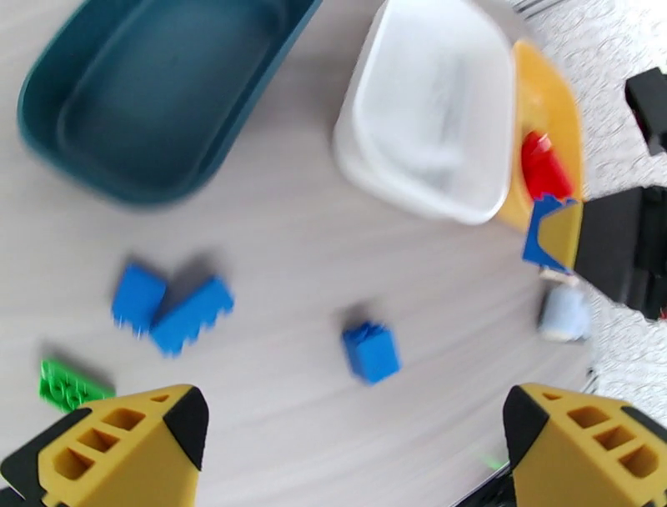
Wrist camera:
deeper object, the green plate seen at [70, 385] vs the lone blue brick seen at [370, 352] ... the lone blue brick
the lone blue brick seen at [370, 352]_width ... 1.6 inches
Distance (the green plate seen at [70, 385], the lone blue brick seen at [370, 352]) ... 9.3 inches
